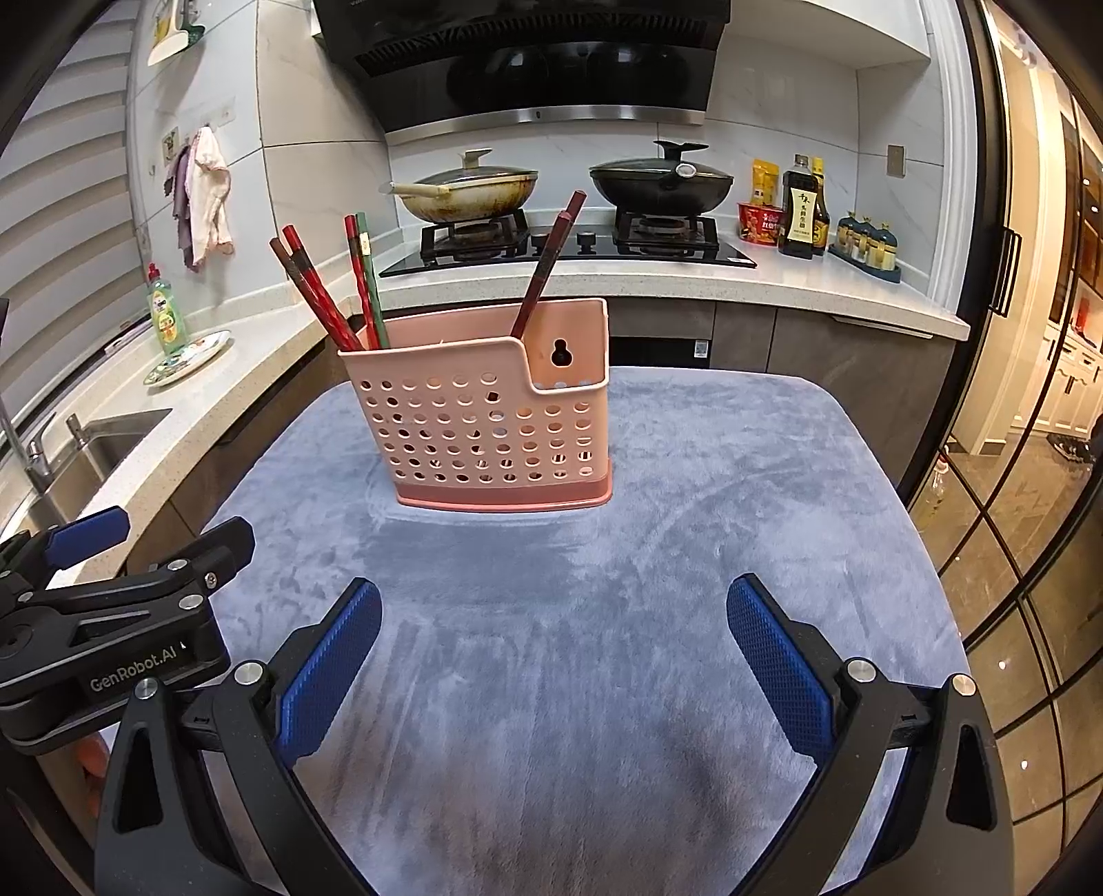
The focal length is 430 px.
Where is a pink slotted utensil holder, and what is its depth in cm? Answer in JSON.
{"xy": [480, 418], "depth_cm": 28.5}
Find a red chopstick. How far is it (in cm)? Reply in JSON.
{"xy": [564, 219], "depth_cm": 20.1}
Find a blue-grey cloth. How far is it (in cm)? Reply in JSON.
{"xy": [557, 719], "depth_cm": 20.6}
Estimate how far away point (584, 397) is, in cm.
27.4
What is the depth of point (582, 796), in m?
0.170
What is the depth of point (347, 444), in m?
0.434
